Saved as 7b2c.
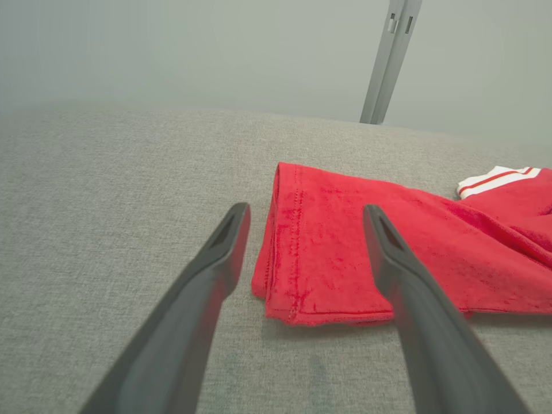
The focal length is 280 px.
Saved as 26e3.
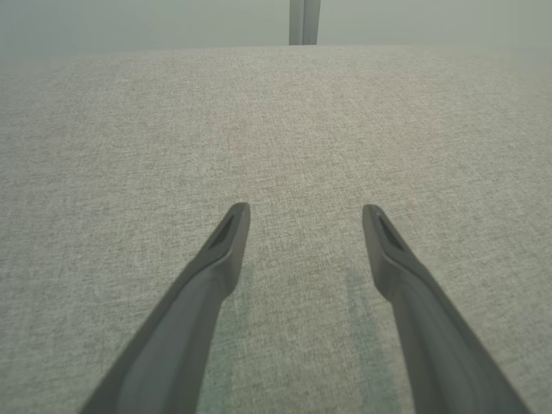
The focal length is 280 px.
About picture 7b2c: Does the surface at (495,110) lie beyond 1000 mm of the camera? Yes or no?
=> no
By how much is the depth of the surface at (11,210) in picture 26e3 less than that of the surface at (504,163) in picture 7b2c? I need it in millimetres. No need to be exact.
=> 200 mm
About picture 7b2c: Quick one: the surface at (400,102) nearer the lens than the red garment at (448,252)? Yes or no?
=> no
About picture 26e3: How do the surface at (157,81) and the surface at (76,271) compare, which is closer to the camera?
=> the surface at (76,271)
